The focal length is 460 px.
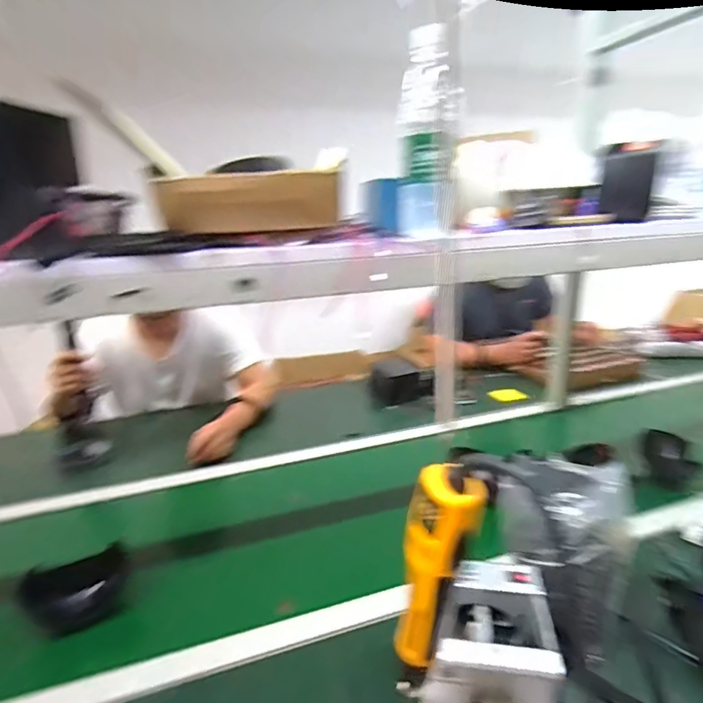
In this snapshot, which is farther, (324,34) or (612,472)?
(324,34)

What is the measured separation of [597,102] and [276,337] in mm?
1151

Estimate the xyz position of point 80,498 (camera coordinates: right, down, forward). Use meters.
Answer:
(-0.548, 0.296, 0.923)

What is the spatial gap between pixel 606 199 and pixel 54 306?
2.310 ft

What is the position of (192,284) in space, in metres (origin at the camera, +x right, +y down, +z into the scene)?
(-0.159, -0.067, 0.456)

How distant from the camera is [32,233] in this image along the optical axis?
0.388 meters

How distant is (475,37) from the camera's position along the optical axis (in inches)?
41.39

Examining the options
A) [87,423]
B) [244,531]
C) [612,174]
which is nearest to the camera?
[612,174]

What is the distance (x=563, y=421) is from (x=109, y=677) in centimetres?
113.9

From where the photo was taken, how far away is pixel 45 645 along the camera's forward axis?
24.69 inches

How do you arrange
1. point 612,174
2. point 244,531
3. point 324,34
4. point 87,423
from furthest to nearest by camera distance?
1. point 87,423
2. point 324,34
3. point 244,531
4. point 612,174

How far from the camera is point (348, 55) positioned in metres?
1.166

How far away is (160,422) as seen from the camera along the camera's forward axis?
1.285 meters

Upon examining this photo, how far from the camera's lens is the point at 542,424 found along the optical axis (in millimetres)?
1245

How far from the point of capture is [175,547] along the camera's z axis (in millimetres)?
787

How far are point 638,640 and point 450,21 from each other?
48.73 inches

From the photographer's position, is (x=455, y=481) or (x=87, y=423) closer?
(x=455, y=481)

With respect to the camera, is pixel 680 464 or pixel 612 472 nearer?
pixel 612 472

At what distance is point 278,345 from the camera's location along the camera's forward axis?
66.20 inches

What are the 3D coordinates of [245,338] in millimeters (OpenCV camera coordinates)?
(-357, -44, 1537)

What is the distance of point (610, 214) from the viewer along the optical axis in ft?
2.099

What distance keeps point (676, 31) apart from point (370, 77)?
67.4cm

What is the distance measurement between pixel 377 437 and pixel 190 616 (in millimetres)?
506
